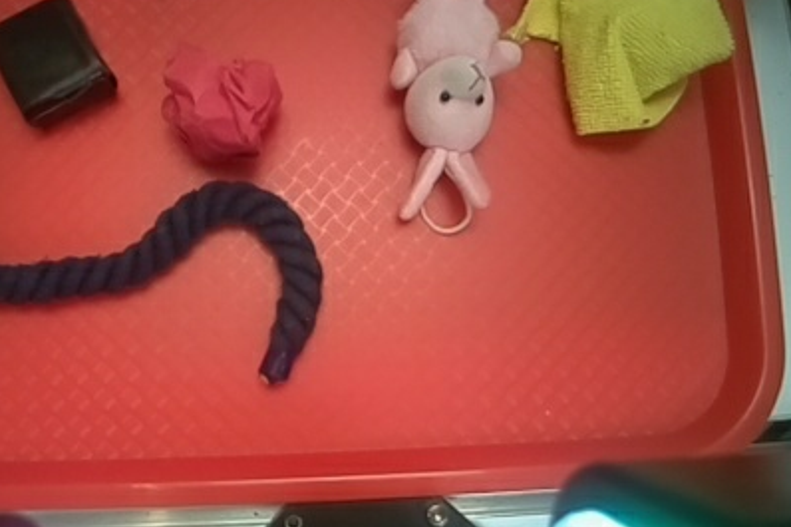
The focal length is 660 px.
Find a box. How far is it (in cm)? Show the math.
Pixel: (48, 58)
Endpoints: (22, 10), (76, 111)
Size in pixels = sqrt((76 - 22)^2 + (111 - 10)^2) = 115 px
Physical size ≈ 5.0 cm
Distance from the camera = focal length * physical size / size in pixels = 660 * 5.0 / 115 = 28.7 cm
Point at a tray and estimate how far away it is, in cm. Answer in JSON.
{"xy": [547, 341], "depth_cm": 29.1}
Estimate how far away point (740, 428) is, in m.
0.281
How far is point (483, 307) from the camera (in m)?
0.291
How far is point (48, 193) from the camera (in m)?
0.289
